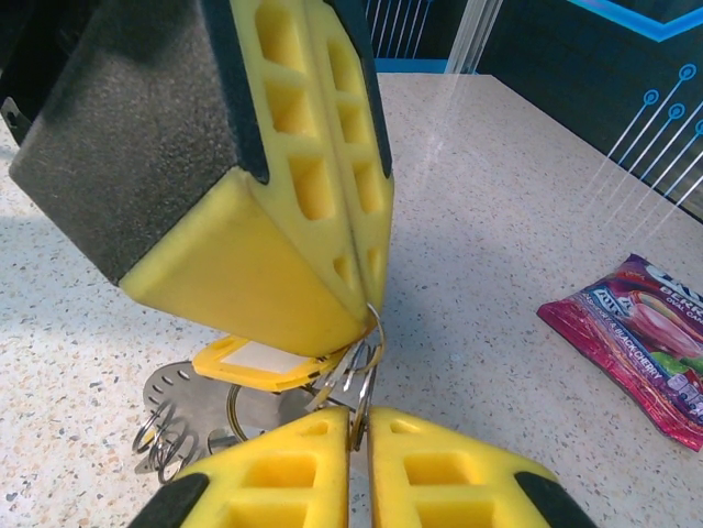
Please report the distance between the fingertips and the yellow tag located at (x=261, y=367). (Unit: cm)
2.7 cm
